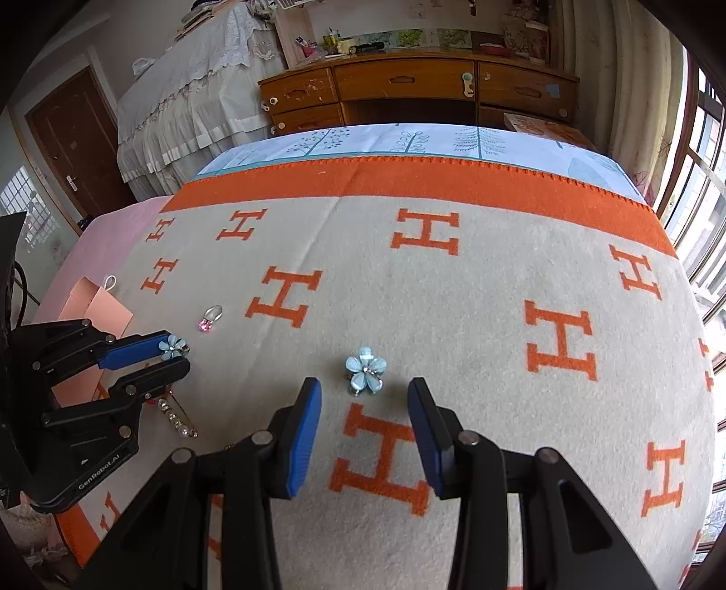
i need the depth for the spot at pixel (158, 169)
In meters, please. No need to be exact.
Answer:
Around 1.16 m
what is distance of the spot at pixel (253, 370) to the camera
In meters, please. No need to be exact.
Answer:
Around 0.15 m
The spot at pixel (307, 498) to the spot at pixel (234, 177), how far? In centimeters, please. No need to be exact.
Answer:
Around 37 cm
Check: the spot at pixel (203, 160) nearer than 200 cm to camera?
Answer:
Yes
